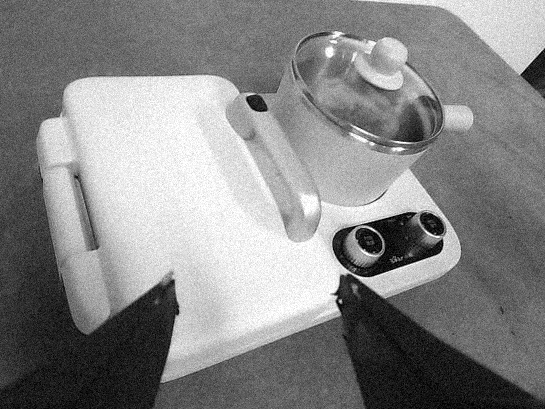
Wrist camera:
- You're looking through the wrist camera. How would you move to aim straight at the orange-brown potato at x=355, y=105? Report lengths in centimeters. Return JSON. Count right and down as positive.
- {"right_cm": 8.8, "down_cm": -0.9}
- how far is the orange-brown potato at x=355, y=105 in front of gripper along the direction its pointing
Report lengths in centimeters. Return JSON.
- {"estimate_cm": 28.3}
